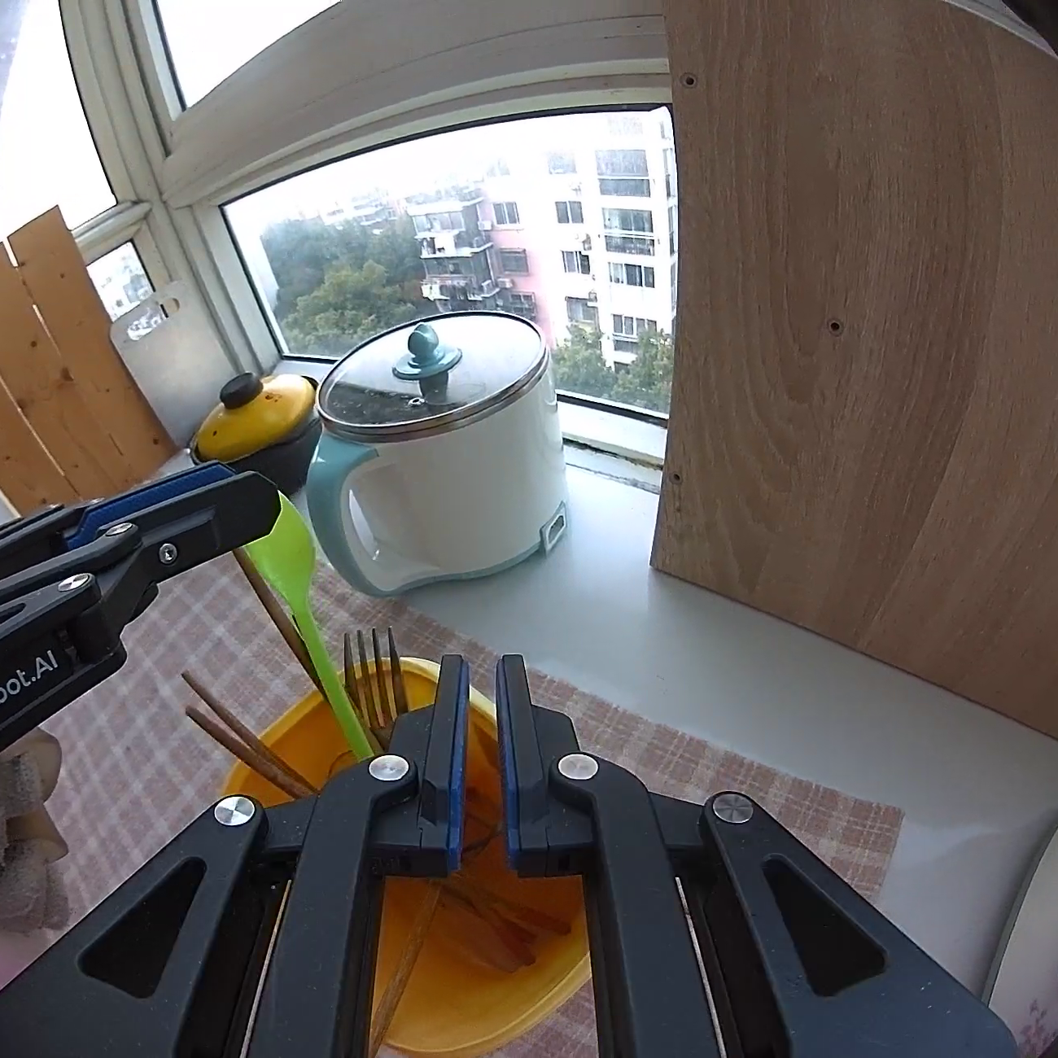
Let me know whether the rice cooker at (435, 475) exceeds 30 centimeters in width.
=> no
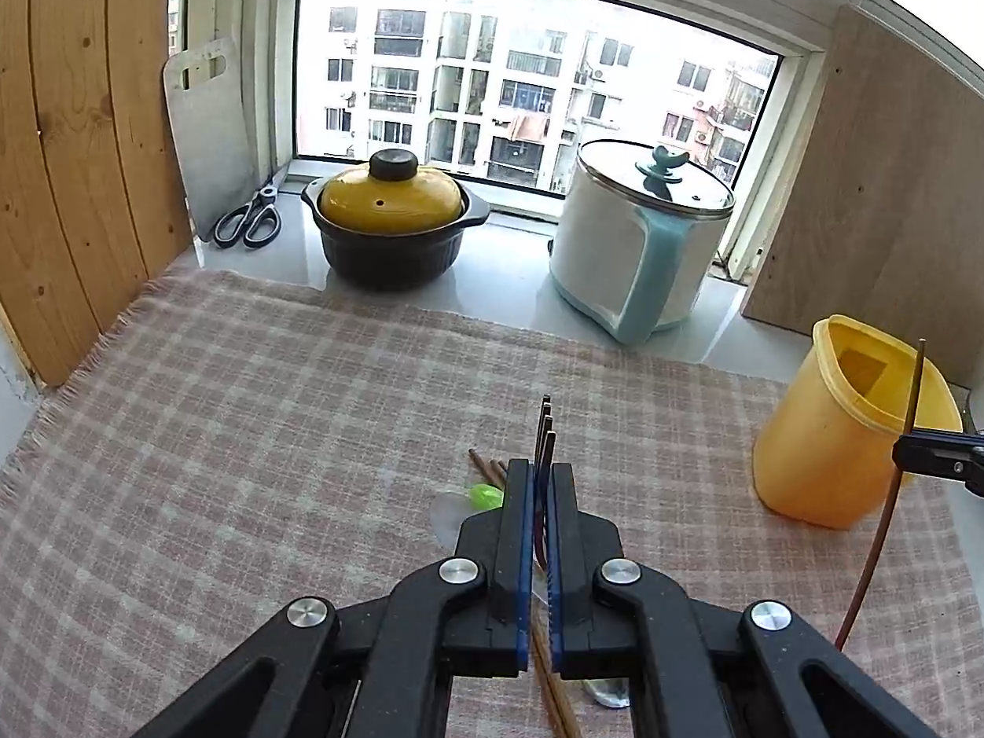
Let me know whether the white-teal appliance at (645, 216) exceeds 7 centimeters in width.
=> yes
